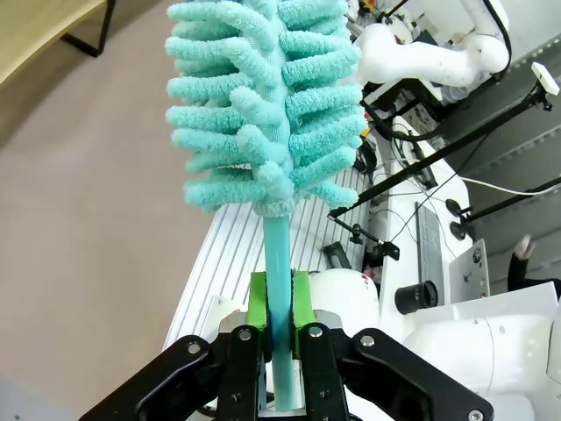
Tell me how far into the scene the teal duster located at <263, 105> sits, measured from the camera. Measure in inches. 3.4 inches
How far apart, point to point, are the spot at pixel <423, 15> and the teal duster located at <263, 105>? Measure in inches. 126.6 inches
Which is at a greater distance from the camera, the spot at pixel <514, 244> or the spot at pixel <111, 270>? the spot at pixel <514, 244>
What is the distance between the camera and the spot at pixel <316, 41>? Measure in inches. 3.6 inches
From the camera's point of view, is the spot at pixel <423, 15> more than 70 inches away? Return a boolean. true
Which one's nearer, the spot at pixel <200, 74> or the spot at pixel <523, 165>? the spot at pixel <200, 74>
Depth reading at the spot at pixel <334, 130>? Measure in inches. 3.9 inches
